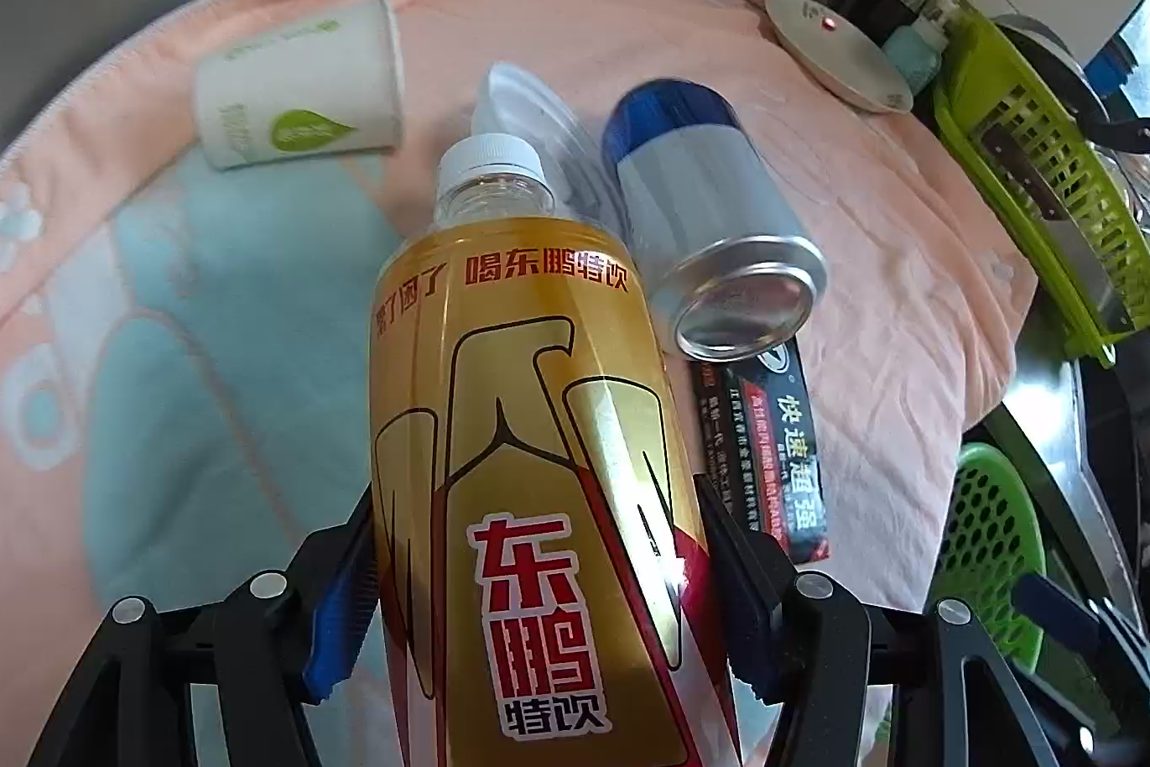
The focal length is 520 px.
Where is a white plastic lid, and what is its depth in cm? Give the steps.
Position in the image: (489, 153)
Edge pixels: (439, 169), (539, 156)
Span in pixels = sqrt((539 - 439)^2 + (169 - 156)^2) = 101 px
True span: about 2.6 cm
Distance from the camera = focal length * true span / span in pixels = 520 * 2.6 / 101 = 13.4 cm
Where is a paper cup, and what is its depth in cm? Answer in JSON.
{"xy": [317, 85], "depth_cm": 16.2}
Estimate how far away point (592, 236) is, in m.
0.104
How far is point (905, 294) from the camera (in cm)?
27.5
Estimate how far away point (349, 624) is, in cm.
7.8
